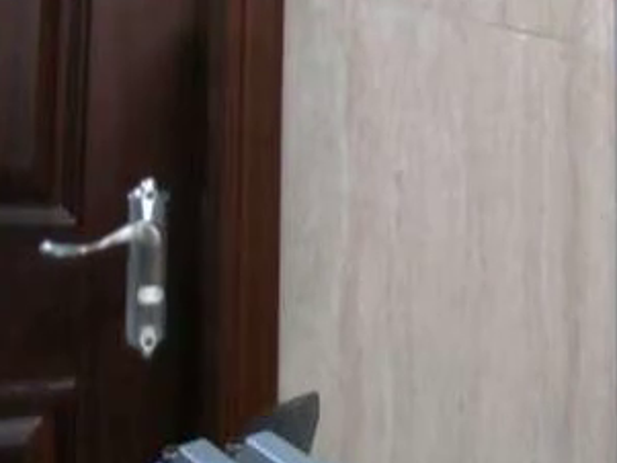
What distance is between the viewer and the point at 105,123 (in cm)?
80.9

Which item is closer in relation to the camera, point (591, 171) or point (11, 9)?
point (11, 9)

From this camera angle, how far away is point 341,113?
78.6cm

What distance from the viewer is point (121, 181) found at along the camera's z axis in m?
0.81

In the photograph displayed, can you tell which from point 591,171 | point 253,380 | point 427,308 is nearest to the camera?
point 253,380

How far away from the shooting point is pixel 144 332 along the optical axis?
2.639ft

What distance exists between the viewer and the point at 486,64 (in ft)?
2.76

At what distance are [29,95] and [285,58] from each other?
0.27 metres

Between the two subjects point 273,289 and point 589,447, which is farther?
point 589,447

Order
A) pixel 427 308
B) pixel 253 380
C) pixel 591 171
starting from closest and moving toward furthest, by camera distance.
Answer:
pixel 253 380
pixel 427 308
pixel 591 171

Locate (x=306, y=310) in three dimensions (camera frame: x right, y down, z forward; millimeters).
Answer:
(2, 66, 766)

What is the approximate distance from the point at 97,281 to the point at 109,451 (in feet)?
0.47

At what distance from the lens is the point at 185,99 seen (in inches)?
32.67

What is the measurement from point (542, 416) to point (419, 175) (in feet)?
0.97

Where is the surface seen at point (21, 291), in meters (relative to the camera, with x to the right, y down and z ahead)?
(-0.296, 0.047, 0.786)

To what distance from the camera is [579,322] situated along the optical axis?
872 millimetres

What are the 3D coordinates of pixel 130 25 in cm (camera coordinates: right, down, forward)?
(-19.8, -17.8, 81.5)

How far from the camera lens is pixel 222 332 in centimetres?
73.0

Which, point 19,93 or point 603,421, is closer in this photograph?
point 19,93

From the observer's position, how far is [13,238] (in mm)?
784

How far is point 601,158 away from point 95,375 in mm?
677

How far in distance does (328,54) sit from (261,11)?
0.09 m

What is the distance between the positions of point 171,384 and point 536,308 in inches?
18.01
